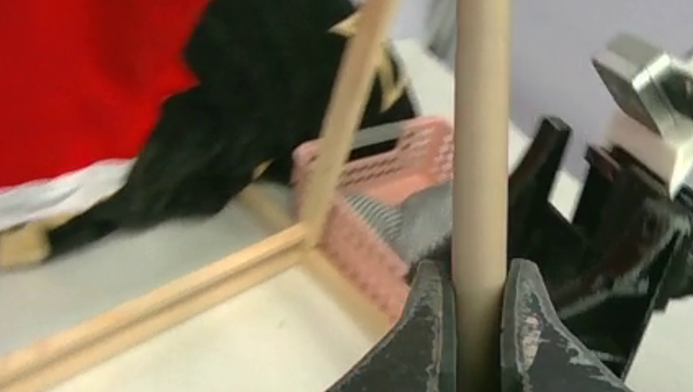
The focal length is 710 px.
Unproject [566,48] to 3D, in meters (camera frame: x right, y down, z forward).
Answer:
(0.319, -0.216, 0.988)

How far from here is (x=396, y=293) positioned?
64.2 cm

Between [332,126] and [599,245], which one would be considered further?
[332,126]

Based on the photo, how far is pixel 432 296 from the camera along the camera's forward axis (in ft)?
0.40

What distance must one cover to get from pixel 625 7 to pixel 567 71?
13.0 centimetres

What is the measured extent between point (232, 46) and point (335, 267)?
221mm

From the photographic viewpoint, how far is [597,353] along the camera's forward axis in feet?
1.05

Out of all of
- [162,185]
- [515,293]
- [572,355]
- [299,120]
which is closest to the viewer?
[572,355]

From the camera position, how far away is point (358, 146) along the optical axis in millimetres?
760

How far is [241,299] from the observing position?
0.66 m

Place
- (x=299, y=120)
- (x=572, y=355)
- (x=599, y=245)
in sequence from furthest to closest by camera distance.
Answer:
(x=299, y=120), (x=599, y=245), (x=572, y=355)

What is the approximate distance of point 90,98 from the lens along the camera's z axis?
373 mm

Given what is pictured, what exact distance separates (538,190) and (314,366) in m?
0.31

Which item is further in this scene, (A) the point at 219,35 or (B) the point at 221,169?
(B) the point at 221,169

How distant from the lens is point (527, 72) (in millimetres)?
1051

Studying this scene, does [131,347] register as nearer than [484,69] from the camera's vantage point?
No

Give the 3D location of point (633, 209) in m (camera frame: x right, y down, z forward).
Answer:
(0.140, 0.007, 0.327)

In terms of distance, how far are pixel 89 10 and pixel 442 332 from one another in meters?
0.29

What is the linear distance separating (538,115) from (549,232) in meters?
0.70

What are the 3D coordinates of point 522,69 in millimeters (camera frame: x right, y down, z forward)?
(270, -196, 1058)

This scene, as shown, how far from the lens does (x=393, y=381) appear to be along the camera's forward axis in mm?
89

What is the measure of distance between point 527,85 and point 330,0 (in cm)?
43.4

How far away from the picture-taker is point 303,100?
71.2 centimetres
